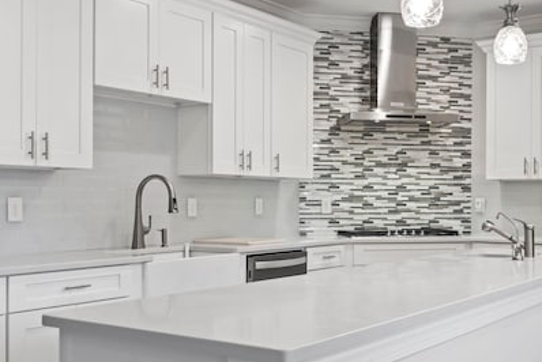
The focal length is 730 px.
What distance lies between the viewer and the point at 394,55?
575 cm

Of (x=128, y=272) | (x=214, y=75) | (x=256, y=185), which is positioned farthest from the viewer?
(x=256, y=185)

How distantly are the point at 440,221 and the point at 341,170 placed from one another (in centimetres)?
93

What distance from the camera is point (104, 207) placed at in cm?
430

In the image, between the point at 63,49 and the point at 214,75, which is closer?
the point at 63,49

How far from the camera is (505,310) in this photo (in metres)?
2.48

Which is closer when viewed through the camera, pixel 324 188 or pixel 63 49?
pixel 63 49

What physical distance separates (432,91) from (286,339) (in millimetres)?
4788

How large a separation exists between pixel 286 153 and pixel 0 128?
7.36ft

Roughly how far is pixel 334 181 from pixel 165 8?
2201mm

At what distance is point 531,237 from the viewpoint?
3.50m

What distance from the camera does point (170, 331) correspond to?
165cm

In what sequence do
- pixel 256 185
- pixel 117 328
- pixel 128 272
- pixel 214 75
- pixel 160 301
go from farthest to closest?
pixel 256 185
pixel 214 75
pixel 128 272
pixel 160 301
pixel 117 328

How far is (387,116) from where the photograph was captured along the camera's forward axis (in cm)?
560

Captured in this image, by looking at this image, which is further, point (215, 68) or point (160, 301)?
point (215, 68)

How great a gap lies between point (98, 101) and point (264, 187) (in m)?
1.64

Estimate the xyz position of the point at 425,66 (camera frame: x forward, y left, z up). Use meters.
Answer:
(6.00, -1.28, 0.95)

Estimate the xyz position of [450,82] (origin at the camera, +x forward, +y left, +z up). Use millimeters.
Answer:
(6029, -1494, 824)

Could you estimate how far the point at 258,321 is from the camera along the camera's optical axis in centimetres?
173

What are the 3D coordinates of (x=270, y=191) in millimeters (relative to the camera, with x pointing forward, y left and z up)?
(5568, 3, -77)

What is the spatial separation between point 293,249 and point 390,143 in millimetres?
1664

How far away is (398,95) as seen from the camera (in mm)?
5734

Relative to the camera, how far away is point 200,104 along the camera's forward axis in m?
4.65
